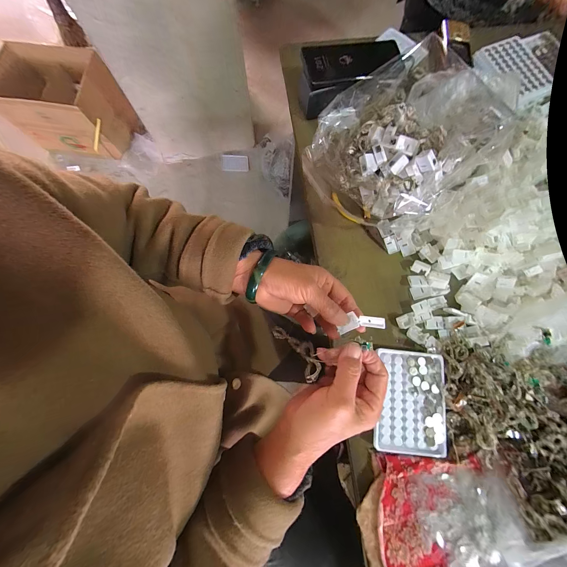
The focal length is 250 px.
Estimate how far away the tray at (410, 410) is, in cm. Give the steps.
Edges: (410, 351), (410, 455)
True size ~ 14.3 cm
Size in the image = 455 - 351 = 104 px
Depth = focal length * true size / size in the image = 250 * 14.3 / 104 = 34.4 cm
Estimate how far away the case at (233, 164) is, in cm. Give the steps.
Edges: (221, 162), (249, 163)
True size ~ 14.0 cm
Size in the image = sqrt((249 - 221)**2 + (163 - 162)**2) = 28 px
Depth = focal length * true size / size in the image = 250 * 14.0 / 28 = 125.0 cm
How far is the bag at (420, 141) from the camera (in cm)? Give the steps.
Edges: (322, 199), (475, 71)
True size ~ 29.5 cm
Size in the image = sqrt((475 - 322)**2 + (199 - 71)**2) = 199 px
Depth = focal length * true size / size in the image = 250 * 29.5 / 199 = 37.1 cm
